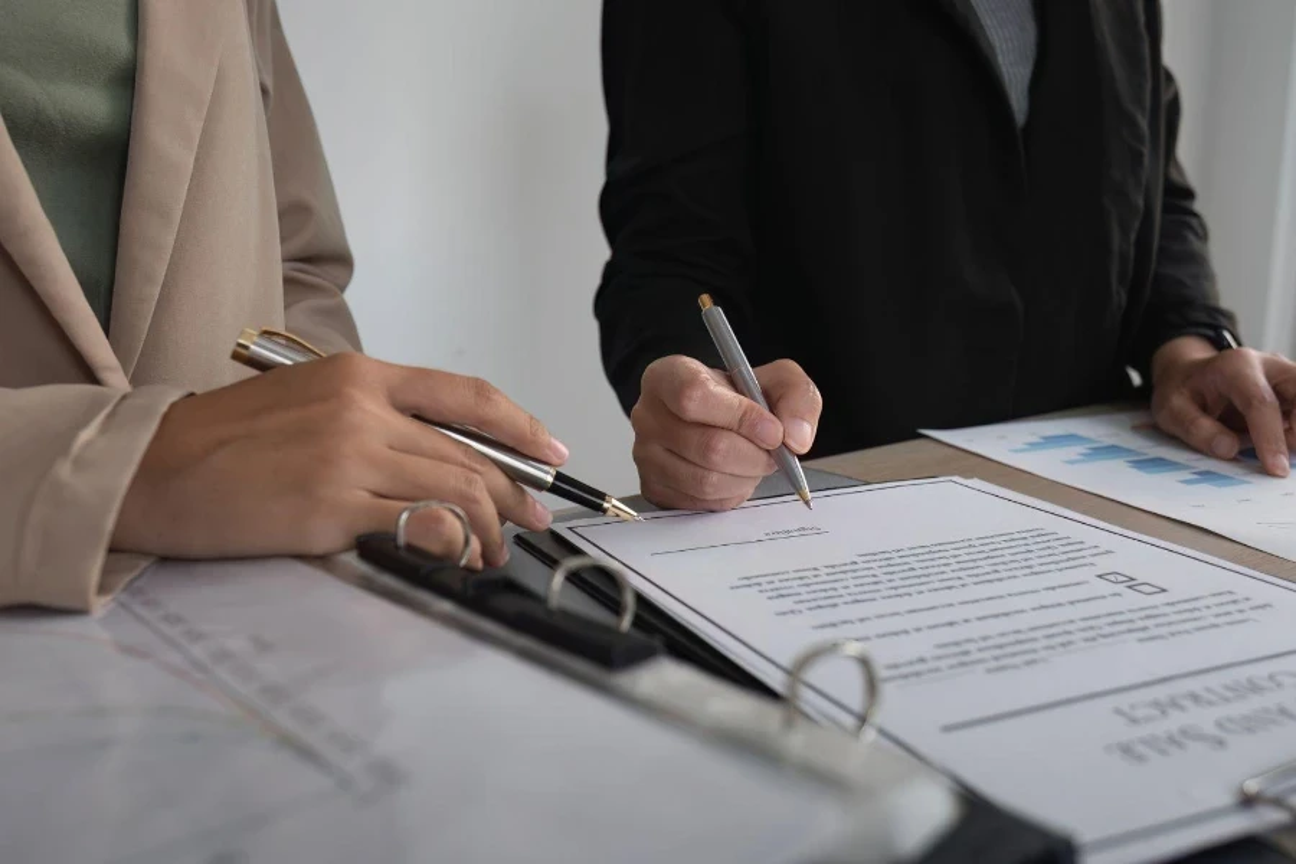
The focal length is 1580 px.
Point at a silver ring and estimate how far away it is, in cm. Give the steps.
Pixel: (835, 651)
Edges: (792, 664), (880, 703)
Apparent span = √((880 − 792)² + (703 − 664)²) = 96 px
Physical span ≈ 2.0 cm
Depth = focal length × physical span ÷ apparent span = 1580 × 2.0 ÷ 96 = 32.9 cm
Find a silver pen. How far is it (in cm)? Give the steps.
Pixel: (486, 445)
Edges: (241, 336), (638, 517)
Apparent span = √((638 − 241)² + (517 − 336)²) = 436 px
Physical span ≈ 14.2 cm
Depth = focal length × physical span ÷ apparent span = 1580 × 14.2 ÷ 436 = 51.5 cm
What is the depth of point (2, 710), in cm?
36.4
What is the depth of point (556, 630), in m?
0.360
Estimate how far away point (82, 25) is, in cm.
60.8
